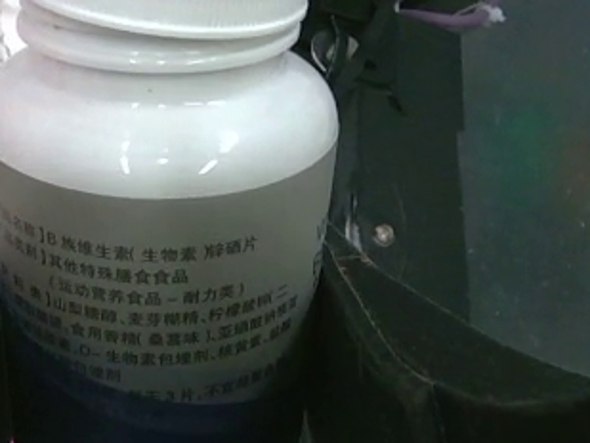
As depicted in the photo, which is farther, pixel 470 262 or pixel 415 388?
pixel 470 262

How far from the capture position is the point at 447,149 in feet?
1.325

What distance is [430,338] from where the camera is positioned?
89 mm

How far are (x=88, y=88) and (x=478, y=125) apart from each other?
1.181 feet

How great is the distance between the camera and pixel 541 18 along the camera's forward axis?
474mm

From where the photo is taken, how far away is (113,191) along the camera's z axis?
0.083 metres

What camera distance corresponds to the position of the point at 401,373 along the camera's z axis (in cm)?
7.7

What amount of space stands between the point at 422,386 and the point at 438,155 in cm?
33.8

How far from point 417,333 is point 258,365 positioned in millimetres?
25

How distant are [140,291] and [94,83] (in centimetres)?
2.6

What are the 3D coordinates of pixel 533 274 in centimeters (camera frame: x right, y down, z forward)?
(11.8, 2.5, 40.0)

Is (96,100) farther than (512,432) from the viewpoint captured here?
Yes

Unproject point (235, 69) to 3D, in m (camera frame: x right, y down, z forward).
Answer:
(-0.007, -0.018, 0.086)

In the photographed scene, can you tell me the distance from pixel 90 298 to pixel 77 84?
0.087 ft

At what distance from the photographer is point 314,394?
0.124 m

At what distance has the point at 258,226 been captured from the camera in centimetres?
9.2

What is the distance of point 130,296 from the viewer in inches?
3.58

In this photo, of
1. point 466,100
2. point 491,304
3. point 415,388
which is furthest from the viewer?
point 466,100

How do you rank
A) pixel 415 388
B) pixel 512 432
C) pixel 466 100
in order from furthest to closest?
pixel 466 100
pixel 415 388
pixel 512 432

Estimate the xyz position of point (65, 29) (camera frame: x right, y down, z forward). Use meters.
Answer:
(-0.026, -0.022, 0.080)

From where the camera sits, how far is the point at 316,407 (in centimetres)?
12.3
